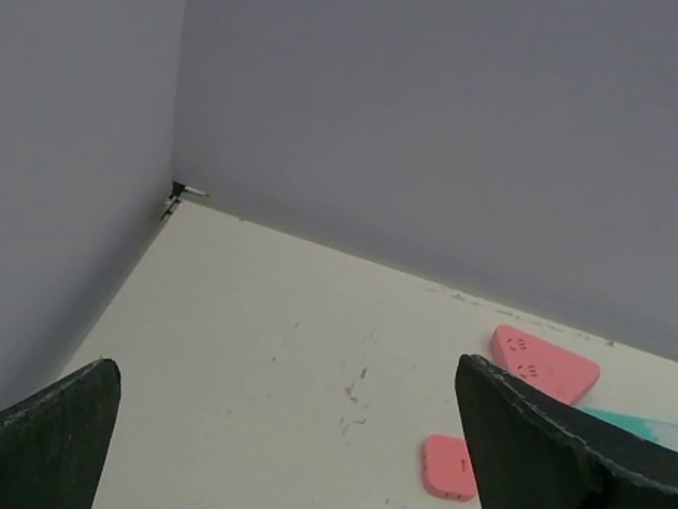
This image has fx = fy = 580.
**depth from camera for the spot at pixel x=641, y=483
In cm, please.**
6.9cm

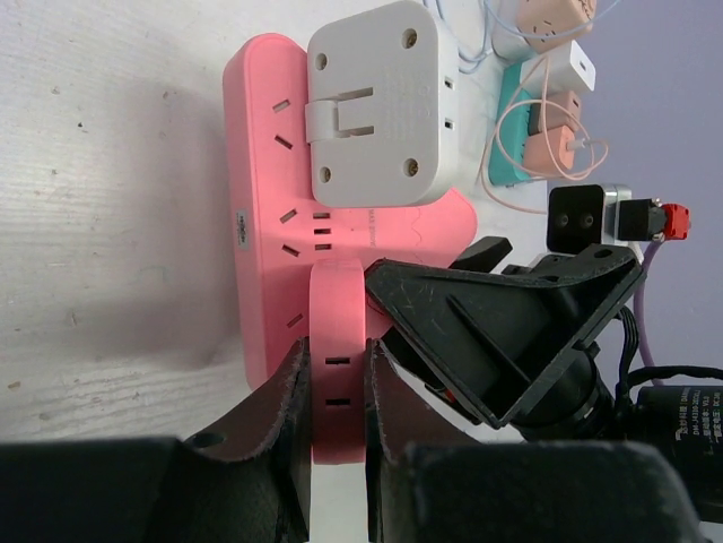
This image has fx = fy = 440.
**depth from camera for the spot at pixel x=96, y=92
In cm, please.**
17.7cm

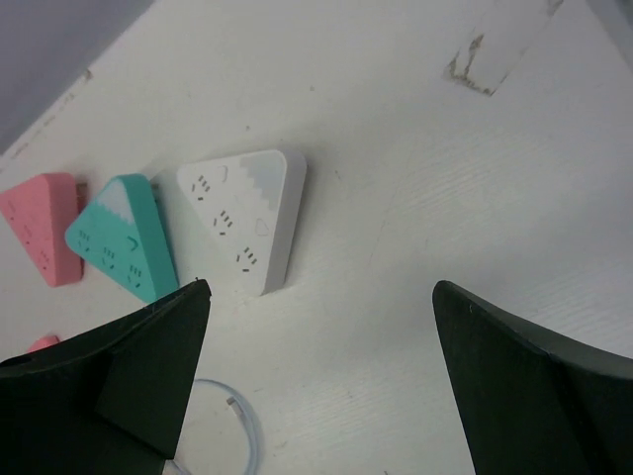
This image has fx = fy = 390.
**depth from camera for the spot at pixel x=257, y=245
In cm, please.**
34.3cm

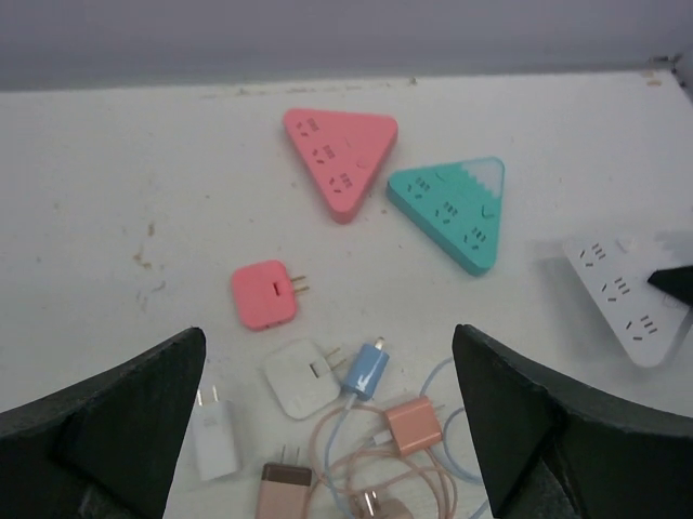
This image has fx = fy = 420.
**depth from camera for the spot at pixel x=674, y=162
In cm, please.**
59.0cm

